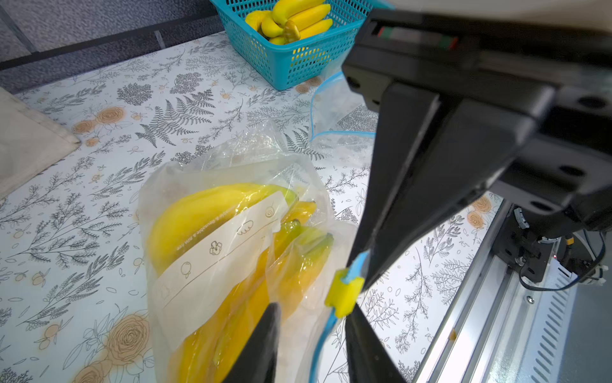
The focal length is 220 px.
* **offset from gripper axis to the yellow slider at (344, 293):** Right by 1.4 centimetres, up by 1.5 centimetres.
